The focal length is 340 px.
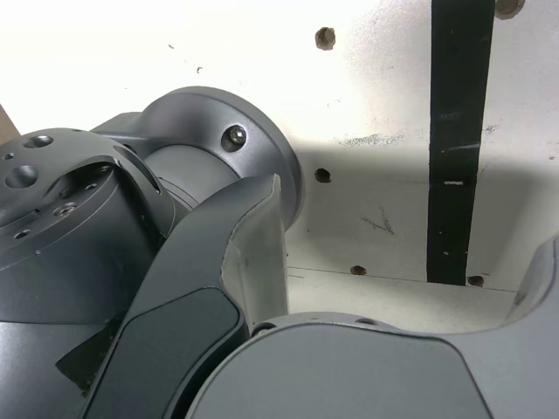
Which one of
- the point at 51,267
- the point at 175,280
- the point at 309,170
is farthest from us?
the point at 309,170

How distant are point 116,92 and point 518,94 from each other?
0.197 metres

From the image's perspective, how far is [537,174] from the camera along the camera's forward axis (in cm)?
14.3

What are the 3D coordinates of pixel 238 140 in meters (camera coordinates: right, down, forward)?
(-0.019, -0.035, 0.172)

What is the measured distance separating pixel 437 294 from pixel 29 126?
0.972 ft

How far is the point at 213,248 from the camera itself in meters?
0.085

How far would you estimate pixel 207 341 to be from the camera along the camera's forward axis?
0.064 m

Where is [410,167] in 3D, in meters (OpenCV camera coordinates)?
(0.064, -0.020, 0.161)

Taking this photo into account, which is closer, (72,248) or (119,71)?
(72,248)

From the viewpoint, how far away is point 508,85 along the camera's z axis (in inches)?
5.04

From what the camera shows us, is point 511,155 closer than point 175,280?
No

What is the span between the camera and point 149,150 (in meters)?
0.176

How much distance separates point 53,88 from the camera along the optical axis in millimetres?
210

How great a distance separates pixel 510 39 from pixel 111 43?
18.1 centimetres

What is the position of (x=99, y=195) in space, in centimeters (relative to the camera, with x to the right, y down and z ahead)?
(-5.7, -0.4, 10.8)

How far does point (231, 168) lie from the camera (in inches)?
6.82

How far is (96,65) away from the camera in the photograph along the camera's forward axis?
0.618ft

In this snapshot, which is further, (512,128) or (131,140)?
(131,140)

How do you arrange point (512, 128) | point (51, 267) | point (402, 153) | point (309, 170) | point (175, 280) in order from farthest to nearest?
point (309, 170), point (402, 153), point (512, 128), point (51, 267), point (175, 280)

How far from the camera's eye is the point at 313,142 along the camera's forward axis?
0.171 m

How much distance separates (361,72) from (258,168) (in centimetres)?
6.5

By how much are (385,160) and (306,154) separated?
0.040 meters

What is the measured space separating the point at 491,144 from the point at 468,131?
0.011 metres
